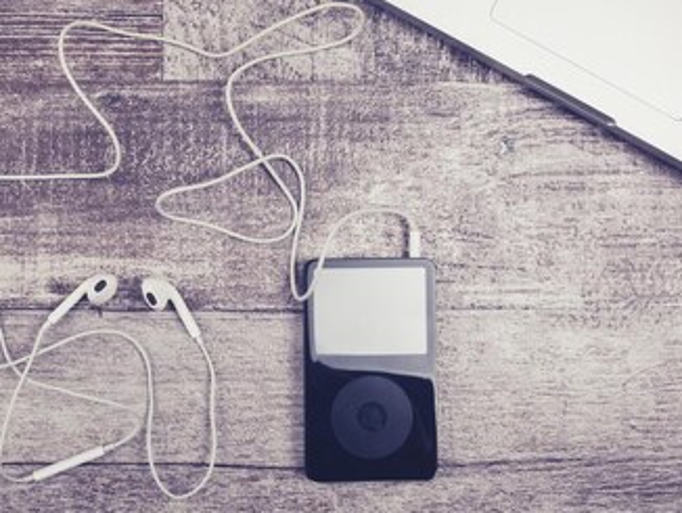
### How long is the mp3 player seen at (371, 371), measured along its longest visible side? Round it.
11 cm.

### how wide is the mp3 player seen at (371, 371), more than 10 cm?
No.

